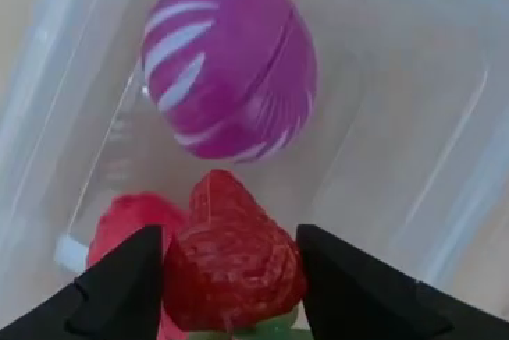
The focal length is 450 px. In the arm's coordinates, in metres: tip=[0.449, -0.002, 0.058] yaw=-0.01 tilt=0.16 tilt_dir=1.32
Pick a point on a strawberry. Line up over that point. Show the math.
Strawberry: pixel (234, 262)
Where the gripper would land: (234, 249)
Offset right in the image ≈ -0.002 m
Offset up in the image ≈ 0.004 m
Image right, in the arm's axes = (cos(yaw), sin(yaw)) = (cos(-0.01), sin(-0.01)) = (1.000, -0.010)
Image up, in the arm's axes = (-sin(yaw), cos(yaw)) = (0.010, 1.000)
Move = offset right × image right + offset up × image up = -0.002 × (1.000, -0.010) + 0.004 × (0.010, 1.000) = (-0.002, 0.004) m
Goal = tip + move = (0.449, -0.002) + (-0.002, 0.004) = (0.447, 0.002) m
Distance to move = √((-0.002)² + 0.004²) = 0.004 m
Already lined up (within 0.02 m)? 0.004 < 0.02, so yes
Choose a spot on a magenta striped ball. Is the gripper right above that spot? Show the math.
Magenta striped ball: pixel (228, 63)
Where the gripper would land: (234, 249)
Offset right in the image ≈ 0.001 m
Offset up in the image ≈ 0.044 m
Image right, in the arm's axes = (cos(yaw), sin(yaw)) = (cos(-0.01), sin(-0.01)) = (1.000, -0.010)
Image up, in the arm's axes = (-sin(yaw), cos(yaw)) = (0.010, 1.000)
Move = offset right × image right + offset up × image up = 0.001 × (1.000, -0.010) + 0.044 × (0.010, 1.000) = (0.001, 0.044) m
Goal = tip + move = (0.449, -0.002) + (0.001, 0.044) = (0.450, 0.042) m
Distance to move = √(0.001² + 0.044²) = 0.044 m
Lined up (within 0.02 m)? 0.044 ≥ 0.02, so no
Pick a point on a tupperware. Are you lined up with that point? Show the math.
Tupperware: pixel (467, 124)
Where the gripper would land: (234, 249)
Offset right in the image ≈ 0.092 m
Offset up in the image ≈ 0.024 m
Image right, in the arm's axes = (cos(yaw), sin(yaw)) = (cos(-0.01), sin(-0.01)) = (1.000, -0.010)
Image up, in the arm's axes = (-sin(yaw), cos(yaw)) = (0.010, 1.000)
Move = offset right × image right + offset up × image up = 0.092 × (1.000, -0.010) + 0.024 × (0.010, 1.000) = (0.092, 0.023) m
Goal = tip + move = (0.449, -0.002) + (0.092, 0.023) = (0.541, 0.021) m
Distance to move = √(0.092² + 0.023²) = 0.095 m
Lined up (within 0.02 m)? 0.095 ≥ 0.02, so no
